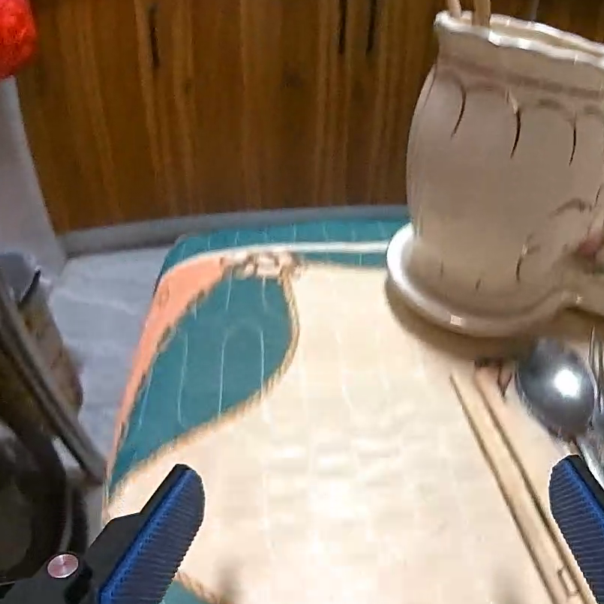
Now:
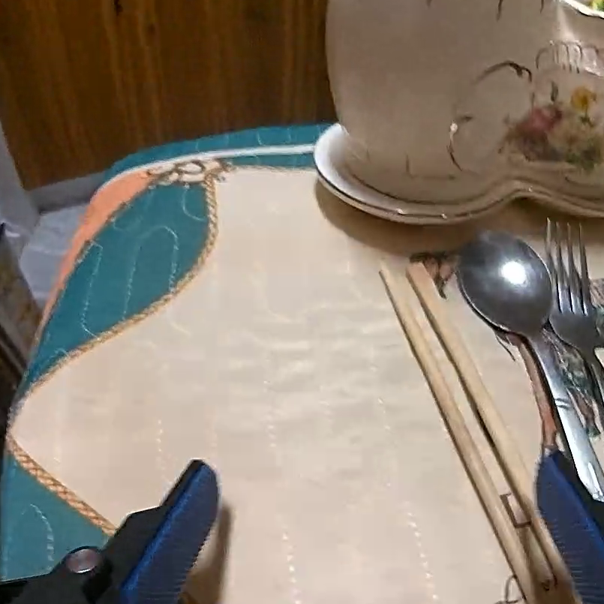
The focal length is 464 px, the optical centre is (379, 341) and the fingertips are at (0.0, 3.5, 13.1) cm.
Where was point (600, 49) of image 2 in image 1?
out of view
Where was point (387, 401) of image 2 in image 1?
[462, 494]
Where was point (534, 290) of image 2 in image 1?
[582, 396]
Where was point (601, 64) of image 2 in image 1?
out of view
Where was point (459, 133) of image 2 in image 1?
[526, 258]
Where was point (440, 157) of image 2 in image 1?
[507, 278]
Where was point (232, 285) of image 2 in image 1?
[319, 385]
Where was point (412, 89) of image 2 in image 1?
[489, 220]
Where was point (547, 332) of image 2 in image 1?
[590, 431]
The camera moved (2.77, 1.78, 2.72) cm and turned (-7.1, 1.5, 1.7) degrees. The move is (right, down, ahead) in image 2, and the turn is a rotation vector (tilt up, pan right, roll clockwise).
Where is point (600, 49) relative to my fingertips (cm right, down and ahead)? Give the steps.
In image 1: out of view, so can't triangulate
Depth ≈ 14.9 cm
Right of the camera ≈ 9.2 cm
Down from the camera ≈ -12.2 cm
From the fingertips = (right, down, depth) − fingertips = (9.2, -12.2, 14.9) − (0.0, 3.5, 13.1) = (9.2, -15.7, 1.8) cm
If I closed now, would that point be between the fingertips? no
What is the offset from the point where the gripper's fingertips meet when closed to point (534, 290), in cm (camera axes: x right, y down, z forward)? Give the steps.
In image 1: (582, 396)
Lens distortion: too large to triangulate
Depth ≈ 18.1 cm
Right of the camera ≈ 6.3 cm
Down from the camera ≈ -2.1 cm
From the fingertips = (right, down, depth) − fingertips = (6.3, -2.1, 18.1) − (0.0, 3.5, 13.1) = (6.3, -5.6, 5.0) cm
If I closed now, would that point be between the fingertips? no
